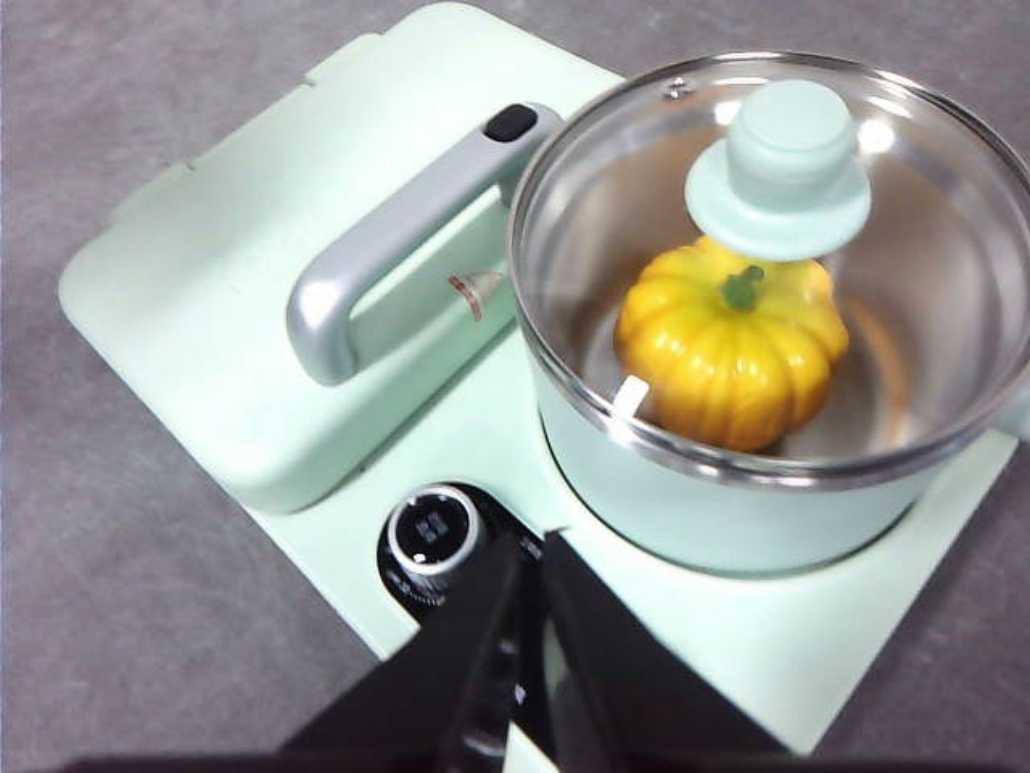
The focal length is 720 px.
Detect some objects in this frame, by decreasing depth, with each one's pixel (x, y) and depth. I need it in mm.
1. glass pot lid: [882, 355]; 254 mm
2. yellow pumpkin: [736, 351]; 245 mm
3. mint green pot: [918, 213]; 236 mm

